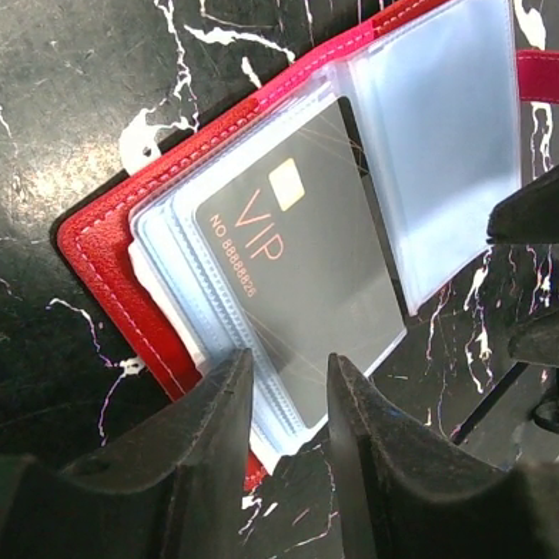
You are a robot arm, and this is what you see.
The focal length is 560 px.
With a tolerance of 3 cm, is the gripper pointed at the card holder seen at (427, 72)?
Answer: no
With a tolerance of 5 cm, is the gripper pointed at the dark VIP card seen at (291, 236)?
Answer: yes
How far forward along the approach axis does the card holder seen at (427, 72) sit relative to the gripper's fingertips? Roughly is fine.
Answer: ~7 cm
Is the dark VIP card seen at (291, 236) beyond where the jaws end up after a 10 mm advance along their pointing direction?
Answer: yes
